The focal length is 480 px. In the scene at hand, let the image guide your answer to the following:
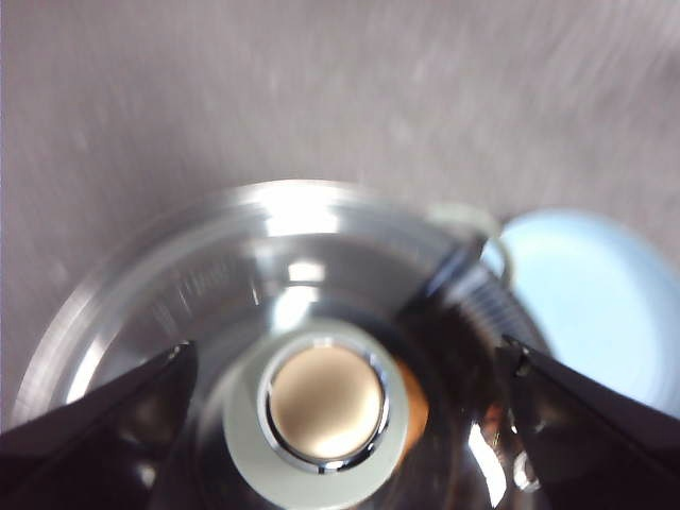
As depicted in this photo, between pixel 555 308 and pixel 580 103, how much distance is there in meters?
0.253

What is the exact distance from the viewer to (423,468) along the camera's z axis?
251mm

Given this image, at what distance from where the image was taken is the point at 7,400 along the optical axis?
1.071ft

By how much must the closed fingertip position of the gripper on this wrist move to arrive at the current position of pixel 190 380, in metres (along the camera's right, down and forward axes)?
(-0.035, 0.001, -0.024)

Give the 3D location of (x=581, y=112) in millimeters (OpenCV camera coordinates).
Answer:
(252, -155, 522)

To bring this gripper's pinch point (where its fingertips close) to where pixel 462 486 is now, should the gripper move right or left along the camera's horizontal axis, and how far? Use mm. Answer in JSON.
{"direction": "right", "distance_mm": 20}

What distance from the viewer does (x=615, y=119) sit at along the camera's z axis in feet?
1.721

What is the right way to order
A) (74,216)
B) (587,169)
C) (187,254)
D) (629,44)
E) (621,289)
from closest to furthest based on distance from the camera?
1. (187,254)
2. (74,216)
3. (621,289)
4. (587,169)
5. (629,44)

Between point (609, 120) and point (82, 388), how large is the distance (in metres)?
0.543

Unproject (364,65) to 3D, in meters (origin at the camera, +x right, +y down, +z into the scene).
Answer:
(0.018, -0.200, 0.508)

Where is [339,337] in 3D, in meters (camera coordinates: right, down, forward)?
(-0.003, 0.031, 0.180)

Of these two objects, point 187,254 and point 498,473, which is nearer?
point 498,473

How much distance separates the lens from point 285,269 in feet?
0.866

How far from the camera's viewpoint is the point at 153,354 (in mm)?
244

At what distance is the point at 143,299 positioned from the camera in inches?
9.25

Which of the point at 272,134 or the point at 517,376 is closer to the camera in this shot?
the point at 517,376

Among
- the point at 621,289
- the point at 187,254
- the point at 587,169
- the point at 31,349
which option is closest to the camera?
the point at 187,254

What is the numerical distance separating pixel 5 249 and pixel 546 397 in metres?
0.412

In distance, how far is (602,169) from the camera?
0.492 meters

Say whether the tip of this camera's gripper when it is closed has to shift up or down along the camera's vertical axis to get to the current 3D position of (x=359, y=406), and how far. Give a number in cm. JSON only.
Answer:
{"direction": "down", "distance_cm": 2.6}

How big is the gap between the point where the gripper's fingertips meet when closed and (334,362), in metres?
0.045

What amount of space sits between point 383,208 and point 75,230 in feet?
0.867

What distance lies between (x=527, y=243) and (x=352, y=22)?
12.16 inches

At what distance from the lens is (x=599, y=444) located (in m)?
0.068

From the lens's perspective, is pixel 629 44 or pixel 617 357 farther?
pixel 629 44

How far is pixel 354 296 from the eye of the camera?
271mm

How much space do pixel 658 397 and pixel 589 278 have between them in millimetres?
108
